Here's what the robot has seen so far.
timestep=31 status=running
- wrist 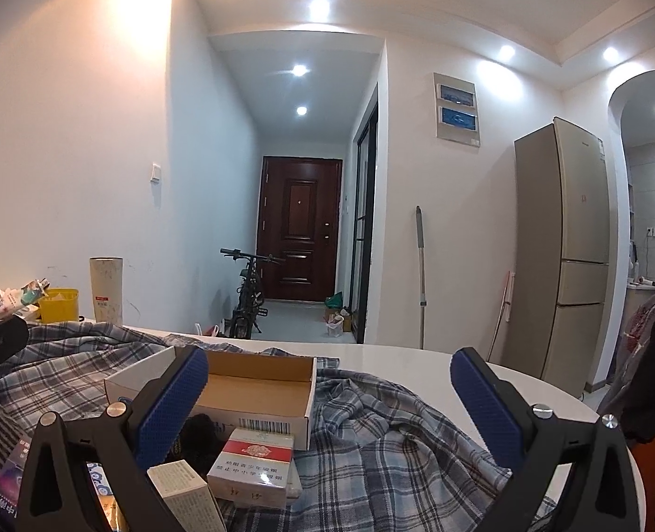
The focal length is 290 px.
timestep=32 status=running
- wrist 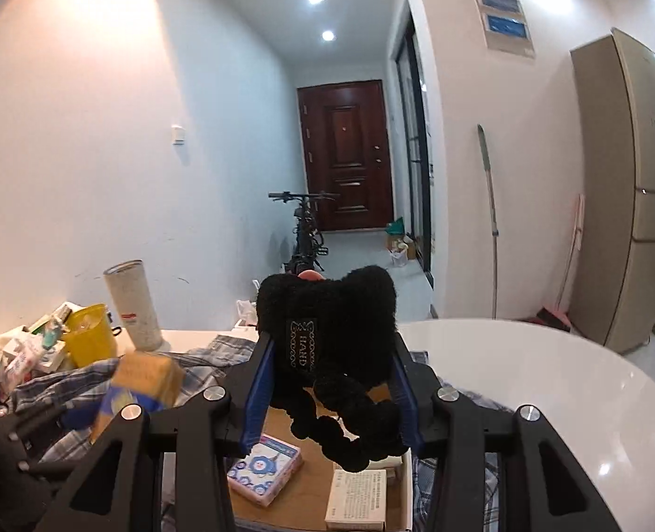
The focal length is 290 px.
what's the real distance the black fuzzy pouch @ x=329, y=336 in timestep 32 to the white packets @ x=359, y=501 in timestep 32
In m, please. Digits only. 0.159
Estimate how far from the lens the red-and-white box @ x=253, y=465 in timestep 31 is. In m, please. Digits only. 0.170
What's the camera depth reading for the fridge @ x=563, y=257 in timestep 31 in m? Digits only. 1.196
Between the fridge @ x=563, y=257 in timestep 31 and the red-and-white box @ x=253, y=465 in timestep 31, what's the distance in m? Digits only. 1.710
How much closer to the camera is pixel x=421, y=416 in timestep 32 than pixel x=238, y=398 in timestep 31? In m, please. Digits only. 0.281
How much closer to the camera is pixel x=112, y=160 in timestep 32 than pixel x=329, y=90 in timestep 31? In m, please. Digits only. 1.740
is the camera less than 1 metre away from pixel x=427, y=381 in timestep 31 yes
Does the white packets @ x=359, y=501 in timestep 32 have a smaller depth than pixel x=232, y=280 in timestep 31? yes
